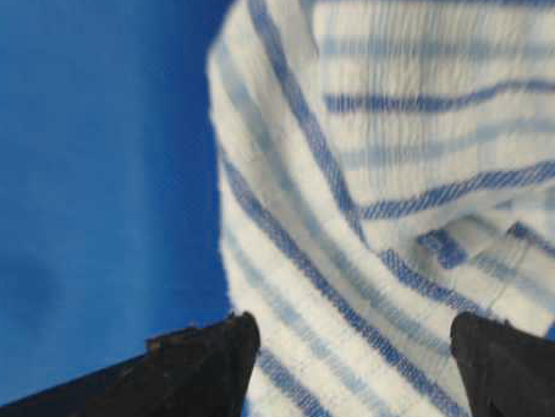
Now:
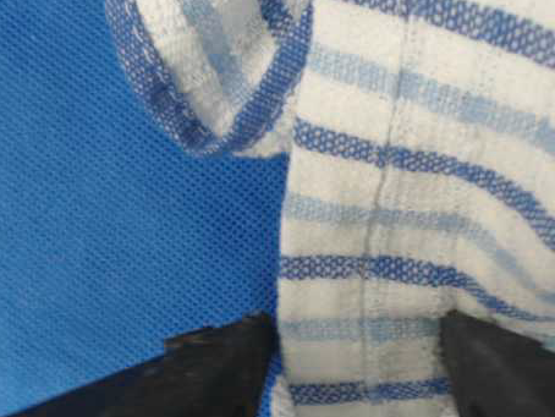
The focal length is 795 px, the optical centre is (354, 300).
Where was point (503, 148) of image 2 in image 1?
out of view
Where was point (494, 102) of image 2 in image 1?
out of view
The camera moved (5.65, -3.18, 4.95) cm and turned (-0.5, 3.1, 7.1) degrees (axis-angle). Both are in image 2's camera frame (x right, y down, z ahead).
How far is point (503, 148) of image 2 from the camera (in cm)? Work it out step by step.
Same point in image 1: out of view, so can't triangulate
Depth by eye ≈ 14.9 cm
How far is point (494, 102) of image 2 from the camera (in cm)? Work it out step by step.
Same point in image 1: out of view, so can't triangulate
Depth by eye ≈ 14.5 cm
